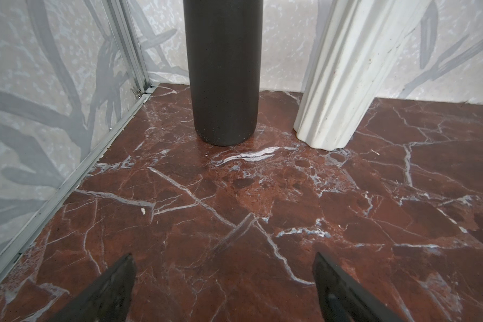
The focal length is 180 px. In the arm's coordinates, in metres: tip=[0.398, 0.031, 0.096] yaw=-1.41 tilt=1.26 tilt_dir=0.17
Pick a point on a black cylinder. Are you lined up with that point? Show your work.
Black cylinder: at (222, 24)
Where the gripper would land if it went straight down: (226, 299)
Offset right in the picture ~ 0.003 m
Offset up in the picture ~ 0.177 m
Picture right, in the arm's axes = (cos(yaw), sin(yaw)) = (cos(-1.41), sin(-1.41)) = (0.160, -0.987)
Picture up, in the arm's axes = (-sin(yaw), cos(yaw)) = (0.987, 0.160)
Move = offset right * picture right + offset up * picture up = 0.003 * (0.160, -0.987) + 0.177 * (0.987, 0.160) = (0.175, 0.025) m
Target = tip + move = (0.398, 0.031) + (0.175, 0.025) = (0.573, 0.056) m
Distance to move = sqrt(0.175**2 + 0.025**2) = 0.177 m
Lined up (within 0.02 m)? 0.177 >= 0.02, so no
